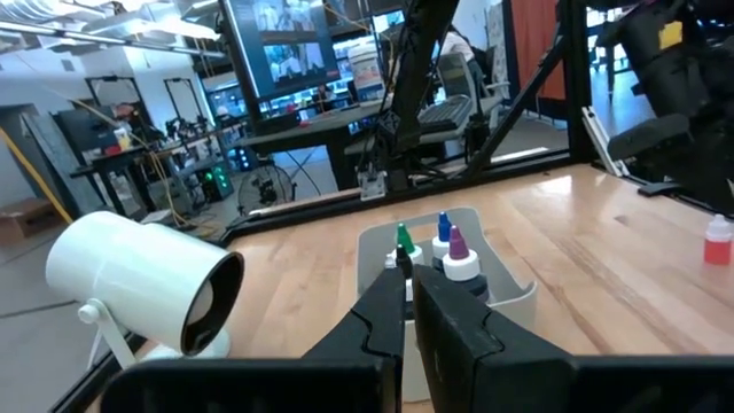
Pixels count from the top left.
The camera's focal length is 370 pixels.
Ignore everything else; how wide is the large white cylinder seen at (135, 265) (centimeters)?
9.7
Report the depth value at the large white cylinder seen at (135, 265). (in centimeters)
34.1
